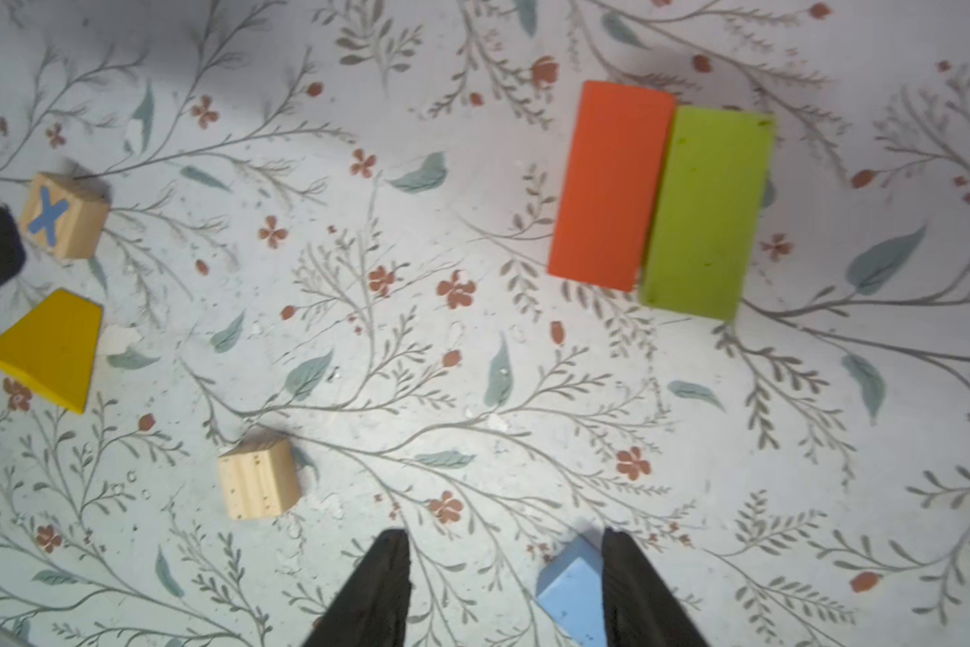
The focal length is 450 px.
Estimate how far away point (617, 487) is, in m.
0.198
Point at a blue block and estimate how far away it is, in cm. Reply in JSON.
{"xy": [569, 586], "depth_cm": 18.9}
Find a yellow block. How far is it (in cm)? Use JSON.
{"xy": [44, 350], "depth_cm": 21.4}
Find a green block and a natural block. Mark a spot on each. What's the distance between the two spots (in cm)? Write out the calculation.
Green block: at (720, 141), depth ≈ 13.7 cm
Natural block: at (258, 469), depth ≈ 20.9 cm
Offset across the image ≈ 21.7 cm
Depth offset = 20.9 − 13.7 = 7.2 cm
Total distance = √(offset across the image² + depth offset²) = √(21.7² + 7.2²) = 22.9 cm
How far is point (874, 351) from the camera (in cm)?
17.7
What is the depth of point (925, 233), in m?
0.170
